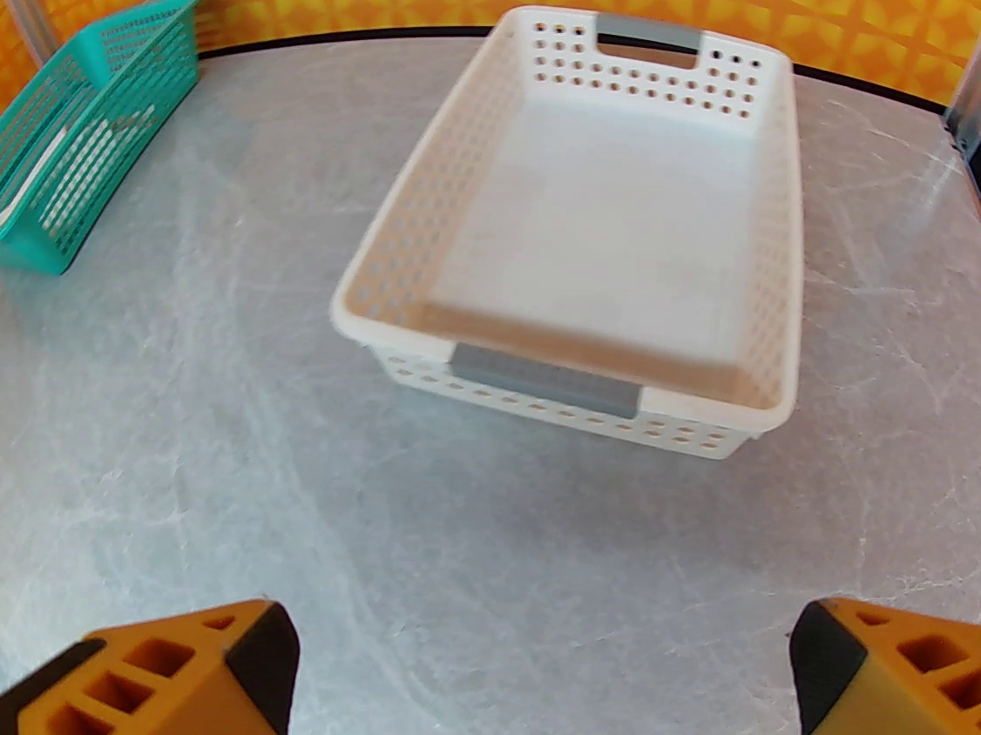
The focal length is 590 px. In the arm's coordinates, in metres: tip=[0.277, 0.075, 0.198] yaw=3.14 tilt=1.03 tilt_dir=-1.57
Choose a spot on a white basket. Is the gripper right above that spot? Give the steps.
White basket: at (568, 70)
Spot straight below the gripper: (543, 651)
Offset right in the picture ≈ 0.025 m
Offset up in the picture ≈ 0.391 m
Picture right, in the arm's axes = (cos(yaw), sin(yaw)) = (cos(3.14), sin(3.14)) = (-1.000, 0.002)
Picture up, in the arm's axes = (-sin(yaw), cos(yaw)) = (-0.002, -1.000)
Move = offset right * picture right + offset up * picture up = 0.025 * (-1.000, 0.002) + 0.391 * (-0.002, -1.000) = (-0.026, -0.391) m
New position = tip + move = (0.277, 0.075) + (-0.026, -0.391) = (0.251, -0.316) m
Distance to move = sqrt((-0.026)^2 + (-0.391)^2) = 0.392 m
Lined up (within 0.02 m)? 0.392 >= 0.02, so no
